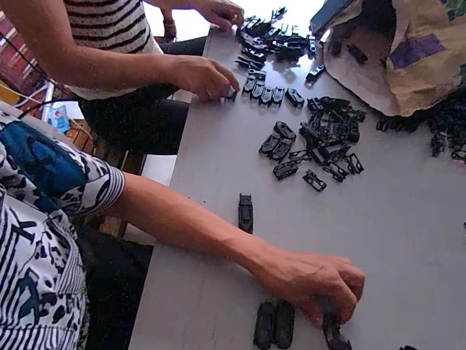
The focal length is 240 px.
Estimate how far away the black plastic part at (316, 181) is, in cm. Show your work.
Edges: (305, 172), (324, 189)
Actual size ~ 4.2 cm
Apparent size = sqrt((324 - 305)**2 + (189 - 172)**2) = 25 px
Distance = focal length * actual size / apparent size = 240 * 4.2 / 25 = 40.3 cm
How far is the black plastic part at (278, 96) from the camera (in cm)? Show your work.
Edges: (282, 86), (277, 106)
Actual size ~ 4.3 cm
Apparent size = sqrt((282 - 277)**2 + (106 - 86)**2) = 21 px
Distance = focal length * actual size / apparent size = 240 * 4.3 / 21 = 49.1 cm
